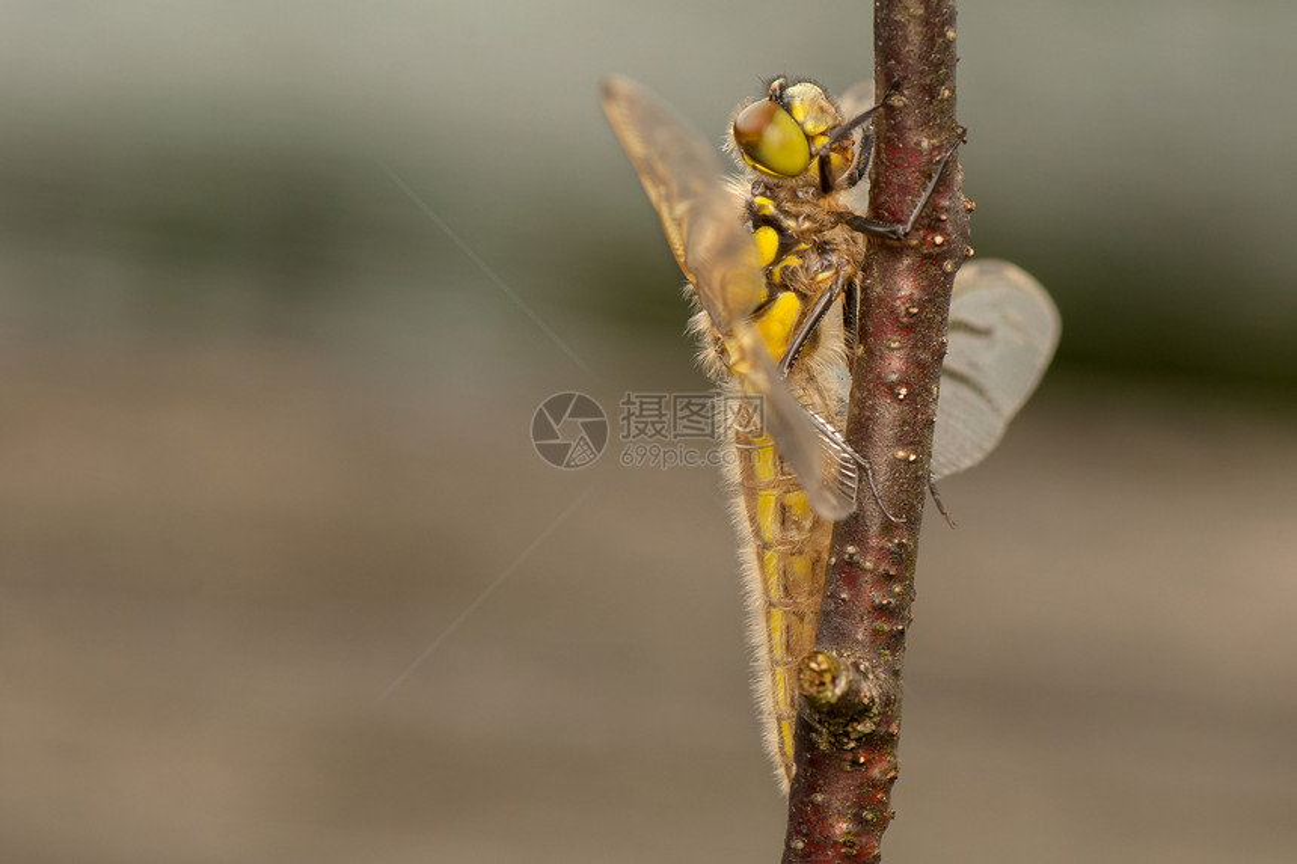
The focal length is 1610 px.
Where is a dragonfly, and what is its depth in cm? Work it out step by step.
Pixel: (807, 330)
Edges: (771, 83), (783, 789)
Size in the image = √((783 − 771)² + (789 − 83)²) = 706 px
Physical size ≈ 4.3 cm
Depth = focal length × physical size ÷ size in the image = 1610 × 4.3 ÷ 706 = 9.8 cm
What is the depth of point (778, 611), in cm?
10.0
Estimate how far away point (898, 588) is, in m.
0.079
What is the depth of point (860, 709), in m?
0.075
